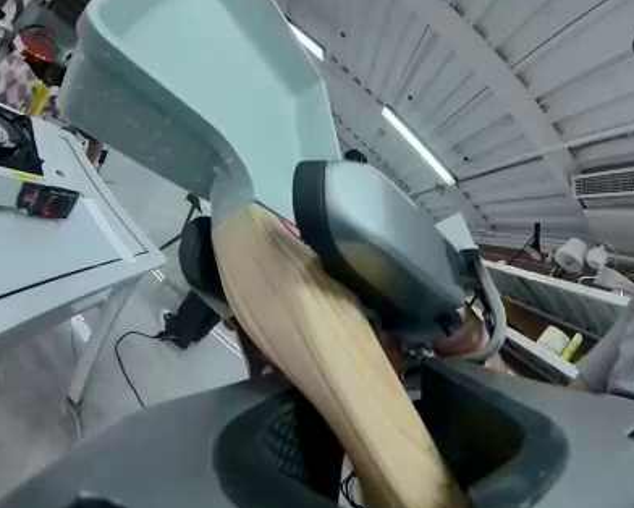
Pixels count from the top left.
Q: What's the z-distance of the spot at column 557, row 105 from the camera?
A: 40.8 in
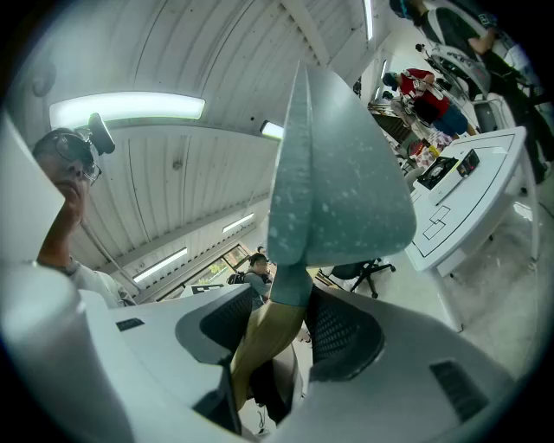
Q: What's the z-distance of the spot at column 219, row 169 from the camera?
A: 83.4 in
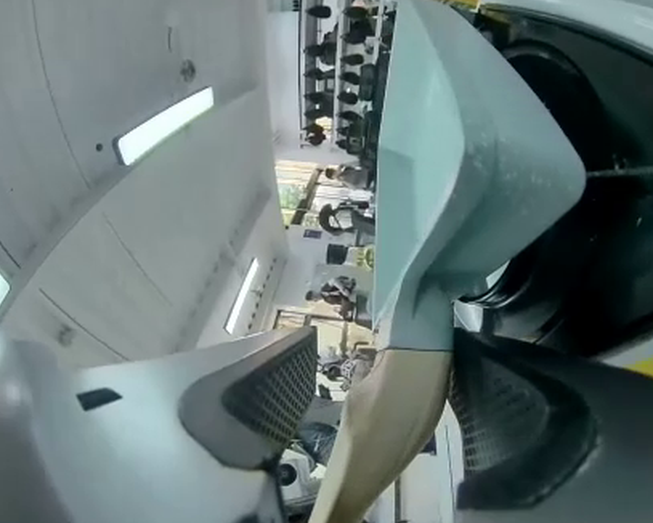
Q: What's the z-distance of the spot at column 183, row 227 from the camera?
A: 102.5 in
